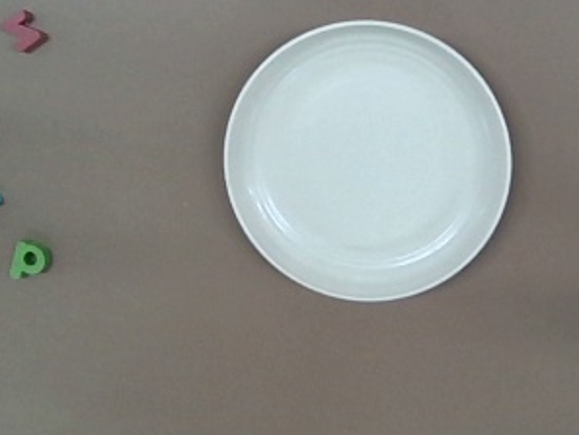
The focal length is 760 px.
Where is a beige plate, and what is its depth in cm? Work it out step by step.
Location: (367, 160)
Edges: (223, 160), (511, 160)
Size in pixels = 511 − 223 = 288 px
Real size ≈ 20.0 cm
Depth = focal length × real size ÷ size in pixels = 760 × 20.0 ÷ 288 = 52.8 cm
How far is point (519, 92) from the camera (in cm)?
52.5
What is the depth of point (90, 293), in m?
0.588
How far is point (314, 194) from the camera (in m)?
0.549
